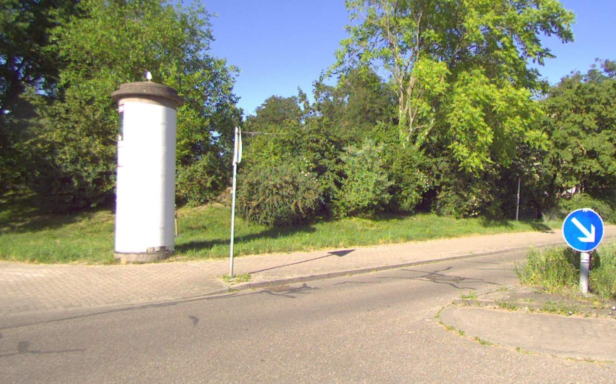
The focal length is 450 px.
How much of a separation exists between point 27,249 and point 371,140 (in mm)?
13132

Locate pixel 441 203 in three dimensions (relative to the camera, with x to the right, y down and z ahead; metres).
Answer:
(7.02, 0.60, 23.36)

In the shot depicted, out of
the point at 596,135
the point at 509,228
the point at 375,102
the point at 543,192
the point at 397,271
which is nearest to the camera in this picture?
the point at 397,271

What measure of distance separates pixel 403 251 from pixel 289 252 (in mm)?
3448

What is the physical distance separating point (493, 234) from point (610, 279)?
12.5 metres

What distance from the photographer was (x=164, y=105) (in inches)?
431

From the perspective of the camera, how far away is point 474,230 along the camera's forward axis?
64.8 ft

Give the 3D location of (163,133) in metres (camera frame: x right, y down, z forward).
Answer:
(-3.49, -1.36, 10.96)

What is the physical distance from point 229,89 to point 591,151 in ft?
77.1

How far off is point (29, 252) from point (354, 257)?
312 inches

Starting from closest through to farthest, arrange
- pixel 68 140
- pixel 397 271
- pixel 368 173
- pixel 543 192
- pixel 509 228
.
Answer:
pixel 397 271 < pixel 368 173 < pixel 68 140 < pixel 509 228 < pixel 543 192

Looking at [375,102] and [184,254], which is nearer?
[184,254]

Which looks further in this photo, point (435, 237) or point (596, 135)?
point (596, 135)

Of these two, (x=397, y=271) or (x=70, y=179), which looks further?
(x=70, y=179)

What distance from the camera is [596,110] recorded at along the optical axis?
28.7 metres

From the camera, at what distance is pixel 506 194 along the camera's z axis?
26.1m

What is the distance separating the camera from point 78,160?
19.7 m

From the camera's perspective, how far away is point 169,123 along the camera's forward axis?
11.1 metres

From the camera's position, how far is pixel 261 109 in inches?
2867

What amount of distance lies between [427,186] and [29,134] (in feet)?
61.9

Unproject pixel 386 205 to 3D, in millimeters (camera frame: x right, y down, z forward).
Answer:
(3743, 614, 21261)

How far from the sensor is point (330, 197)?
19.5 metres

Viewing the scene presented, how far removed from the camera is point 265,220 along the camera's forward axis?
57.9 feet
